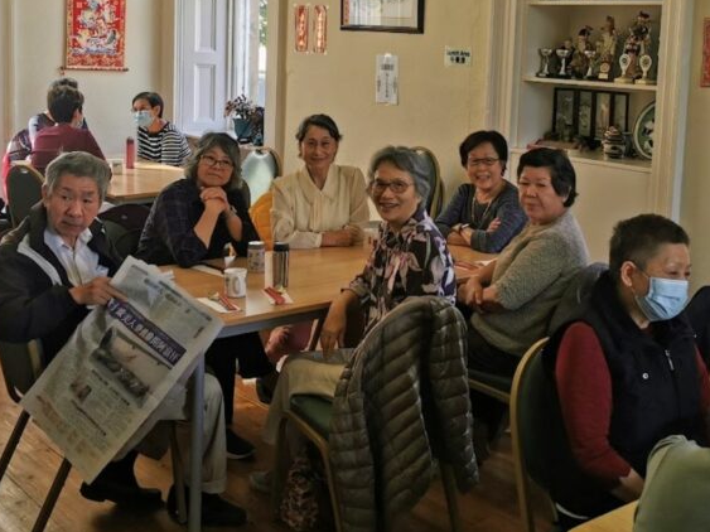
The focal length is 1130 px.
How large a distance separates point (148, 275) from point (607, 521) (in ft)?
5.08

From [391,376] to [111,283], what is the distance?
82 cm

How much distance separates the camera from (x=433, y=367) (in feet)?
9.94

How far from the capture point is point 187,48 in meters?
8.35

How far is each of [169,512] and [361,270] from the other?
1.08m

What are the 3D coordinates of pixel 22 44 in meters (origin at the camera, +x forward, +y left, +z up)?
(7.87, 2.29, 1.53)

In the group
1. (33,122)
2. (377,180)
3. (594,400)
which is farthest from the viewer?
(33,122)

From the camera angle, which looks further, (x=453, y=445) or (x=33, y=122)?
(x=33, y=122)

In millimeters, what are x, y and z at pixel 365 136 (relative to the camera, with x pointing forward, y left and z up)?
(6652, -60, 760)

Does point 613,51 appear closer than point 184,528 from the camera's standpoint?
No

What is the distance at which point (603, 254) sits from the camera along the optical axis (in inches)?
209

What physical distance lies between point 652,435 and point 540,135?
3.57 meters

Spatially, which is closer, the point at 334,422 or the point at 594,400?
the point at 594,400

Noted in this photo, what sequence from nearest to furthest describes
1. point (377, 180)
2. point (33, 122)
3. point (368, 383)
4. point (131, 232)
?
point (368, 383) → point (377, 180) → point (131, 232) → point (33, 122)

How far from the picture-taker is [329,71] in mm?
6847

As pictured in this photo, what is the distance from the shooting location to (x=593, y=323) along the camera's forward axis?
7.98 feet

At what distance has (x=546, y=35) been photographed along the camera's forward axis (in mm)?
5784

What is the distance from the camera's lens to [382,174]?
11.4ft

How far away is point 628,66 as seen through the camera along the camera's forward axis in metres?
5.25

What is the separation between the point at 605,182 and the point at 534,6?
1.03m

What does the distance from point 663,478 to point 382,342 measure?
1.30m

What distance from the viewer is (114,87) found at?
834cm

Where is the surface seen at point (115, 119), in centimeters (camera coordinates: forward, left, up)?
(839, 176, 108)
